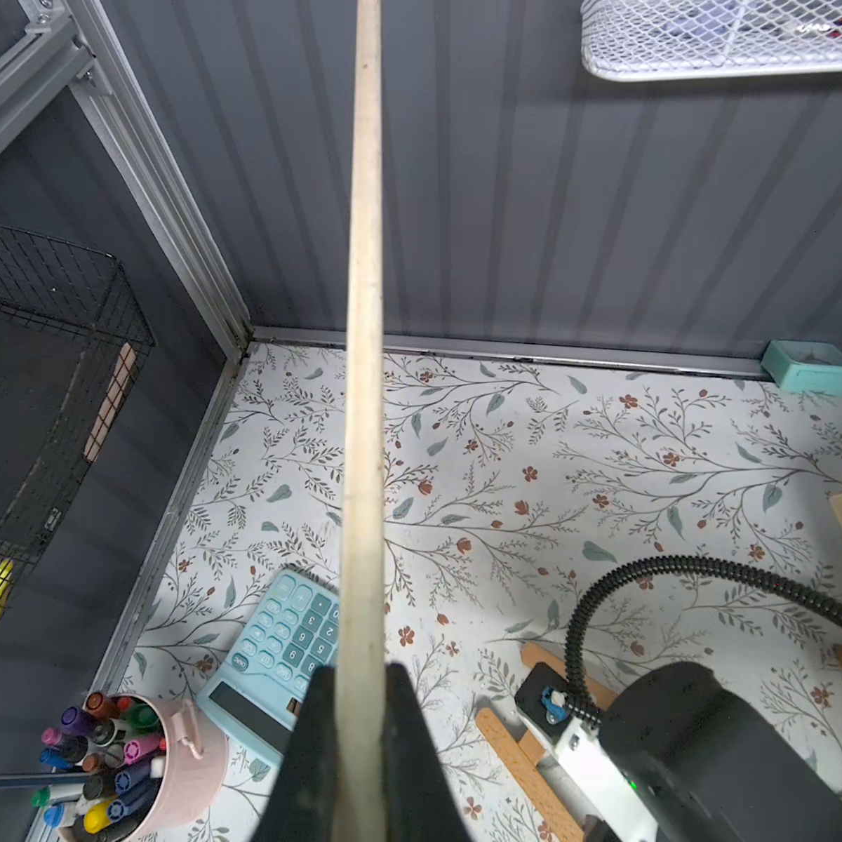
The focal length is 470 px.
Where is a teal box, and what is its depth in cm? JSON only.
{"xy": [807, 366], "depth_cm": 49.2}
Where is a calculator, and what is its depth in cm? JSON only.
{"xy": [250, 697], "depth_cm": 43.9}
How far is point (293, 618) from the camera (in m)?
0.48
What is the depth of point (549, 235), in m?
0.50
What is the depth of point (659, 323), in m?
0.55
